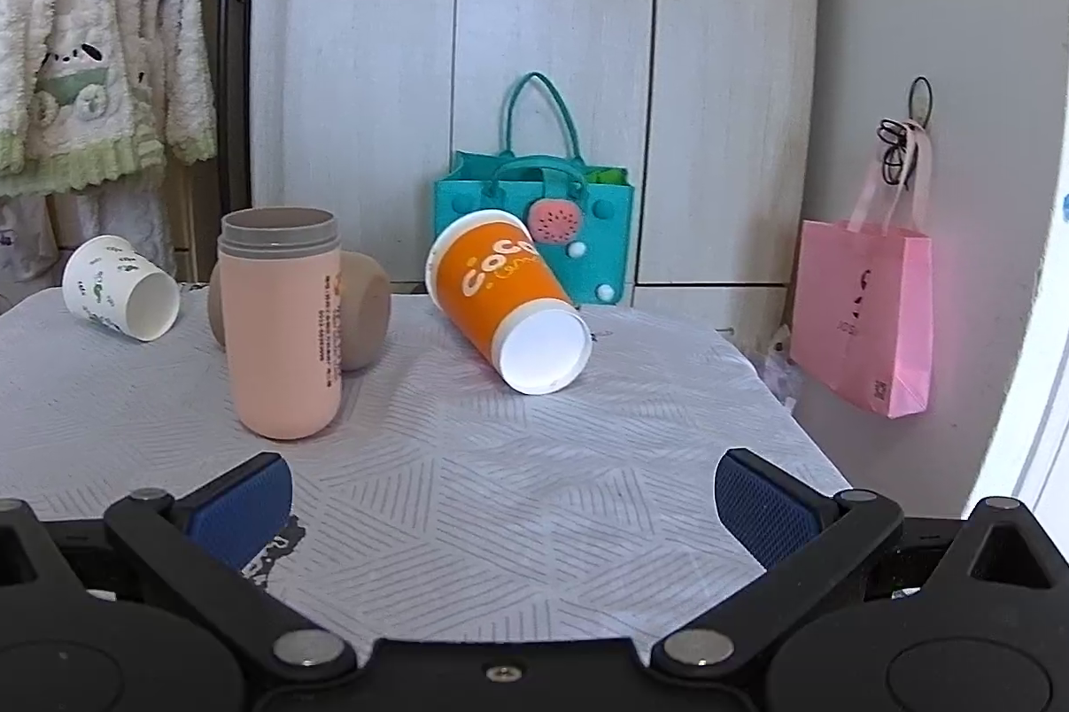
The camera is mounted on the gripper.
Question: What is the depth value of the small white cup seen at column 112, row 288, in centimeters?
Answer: About 41.4 cm

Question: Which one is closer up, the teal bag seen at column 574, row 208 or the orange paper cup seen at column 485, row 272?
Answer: The orange paper cup

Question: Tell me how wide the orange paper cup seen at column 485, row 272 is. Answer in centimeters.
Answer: About 7.1 cm

